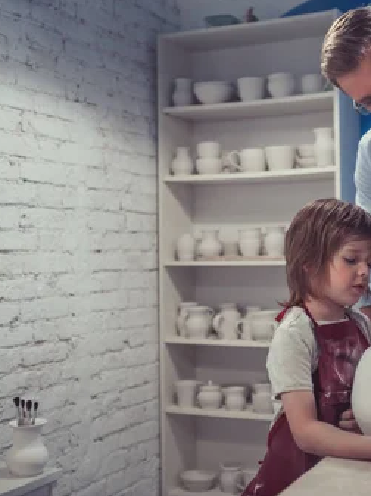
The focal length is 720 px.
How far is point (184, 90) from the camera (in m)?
3.711
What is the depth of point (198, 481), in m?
3.574
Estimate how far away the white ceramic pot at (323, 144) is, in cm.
337.2
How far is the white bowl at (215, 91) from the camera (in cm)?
362.3
